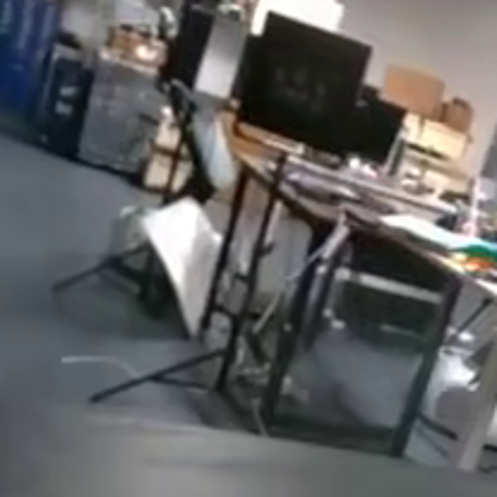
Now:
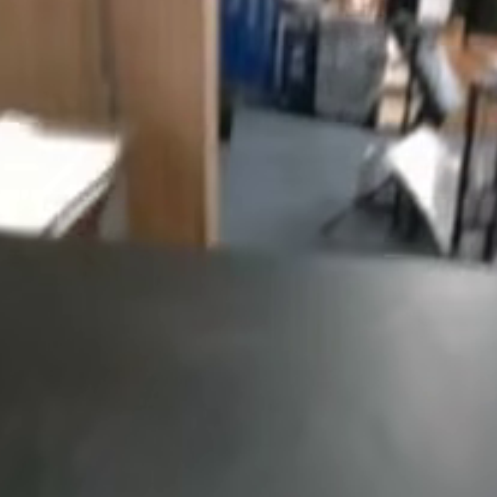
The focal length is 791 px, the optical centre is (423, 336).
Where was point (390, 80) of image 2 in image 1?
[163, 139]
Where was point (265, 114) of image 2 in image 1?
[19, 146]
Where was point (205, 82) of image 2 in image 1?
out of view
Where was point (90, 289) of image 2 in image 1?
out of view
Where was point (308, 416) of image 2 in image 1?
out of view
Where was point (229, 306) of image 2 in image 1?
out of view
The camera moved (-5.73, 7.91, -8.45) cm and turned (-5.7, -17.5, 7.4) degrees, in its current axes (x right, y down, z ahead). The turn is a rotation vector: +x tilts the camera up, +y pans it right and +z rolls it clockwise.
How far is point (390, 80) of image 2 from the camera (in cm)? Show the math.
Match in image 1: (163, 139)
Lens distortion: small
Corrected for the turn = (163, 139) rotated by (5.7, 17.5, -7.4) degrees = (382, 86)
Disparity in x = 382 - 390 = -8 px, too small to triangulate
Depth by eye: about 583.2 cm
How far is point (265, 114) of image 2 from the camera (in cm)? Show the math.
Match in image 1: (19, 146)
Lens distortion: small
Corrected for the turn = (19, 146) rotated by (5.7, 17.5, -7.4) degrees = (260, 120)
Disparity in y = 120 - 114 = 6 px, too small to triangulate
Depth by eye: about 623.6 cm
